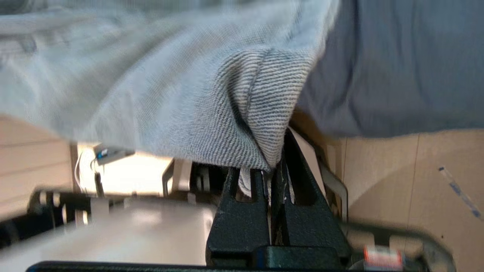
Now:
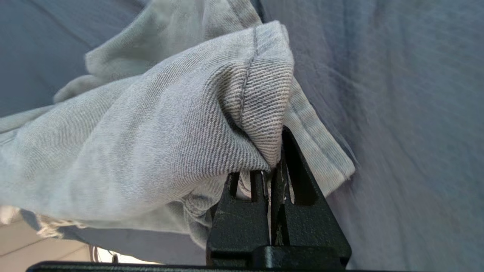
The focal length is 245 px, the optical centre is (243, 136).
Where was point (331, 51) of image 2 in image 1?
out of view
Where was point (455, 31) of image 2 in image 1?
out of view
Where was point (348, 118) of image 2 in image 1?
out of view
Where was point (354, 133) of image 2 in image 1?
out of view
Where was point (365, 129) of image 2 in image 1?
out of view
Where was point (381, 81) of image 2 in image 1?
out of view
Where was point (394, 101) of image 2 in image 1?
out of view
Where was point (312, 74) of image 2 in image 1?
out of view
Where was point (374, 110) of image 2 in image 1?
out of view
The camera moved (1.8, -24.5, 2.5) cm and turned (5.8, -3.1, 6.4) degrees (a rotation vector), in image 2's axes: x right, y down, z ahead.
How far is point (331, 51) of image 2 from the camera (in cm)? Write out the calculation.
Match in image 1: out of view, so can't triangulate
Depth ≈ 23.2 cm
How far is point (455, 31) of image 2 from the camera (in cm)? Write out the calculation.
Match in image 1: out of view, so can't triangulate
Depth ≈ 19.0 cm
